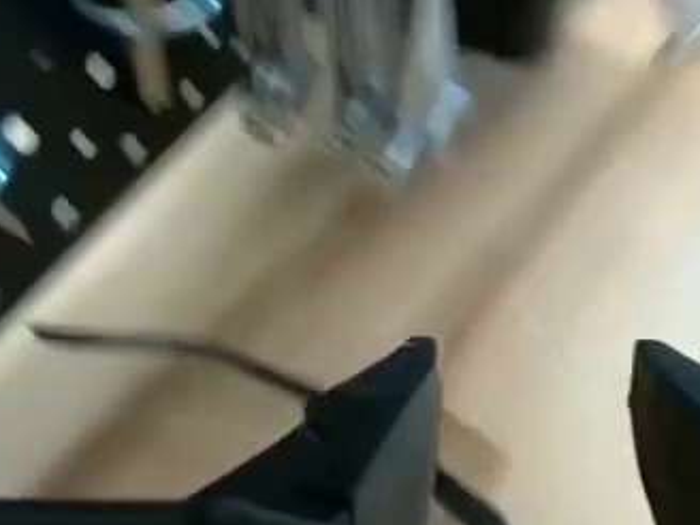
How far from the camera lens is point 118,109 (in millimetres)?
184

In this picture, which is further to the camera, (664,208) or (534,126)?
(534,126)

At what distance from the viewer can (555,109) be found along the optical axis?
25.4 cm

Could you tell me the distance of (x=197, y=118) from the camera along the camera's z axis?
214mm

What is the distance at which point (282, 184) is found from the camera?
0.236 meters

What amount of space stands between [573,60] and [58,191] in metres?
0.198

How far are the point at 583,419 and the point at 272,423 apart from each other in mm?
81

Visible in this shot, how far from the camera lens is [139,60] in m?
0.169

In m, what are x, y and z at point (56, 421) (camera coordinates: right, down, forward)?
(-0.073, 0.040, 0.187)

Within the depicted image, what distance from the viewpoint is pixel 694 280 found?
0.201 m

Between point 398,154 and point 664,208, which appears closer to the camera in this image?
point 398,154

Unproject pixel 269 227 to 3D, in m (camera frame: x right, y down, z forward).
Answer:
(-0.024, -0.011, 0.225)

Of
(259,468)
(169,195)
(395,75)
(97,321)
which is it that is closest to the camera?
(259,468)

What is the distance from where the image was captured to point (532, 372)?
0.186 meters

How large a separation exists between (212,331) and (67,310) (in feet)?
0.139

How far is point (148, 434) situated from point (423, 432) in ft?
0.386

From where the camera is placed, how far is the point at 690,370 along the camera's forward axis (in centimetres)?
8.6

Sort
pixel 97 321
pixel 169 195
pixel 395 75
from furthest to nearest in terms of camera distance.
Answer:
pixel 169 195 > pixel 97 321 > pixel 395 75

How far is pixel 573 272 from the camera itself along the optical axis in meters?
0.206

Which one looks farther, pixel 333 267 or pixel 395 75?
pixel 333 267

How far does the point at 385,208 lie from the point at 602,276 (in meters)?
0.073

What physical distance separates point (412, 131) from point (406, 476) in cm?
13.0

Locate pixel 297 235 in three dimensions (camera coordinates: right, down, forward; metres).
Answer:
(-0.015, -0.008, 0.221)
